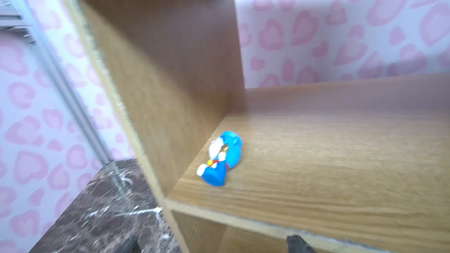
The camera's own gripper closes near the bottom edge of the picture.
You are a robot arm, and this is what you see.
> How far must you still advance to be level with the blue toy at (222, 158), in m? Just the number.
0.064
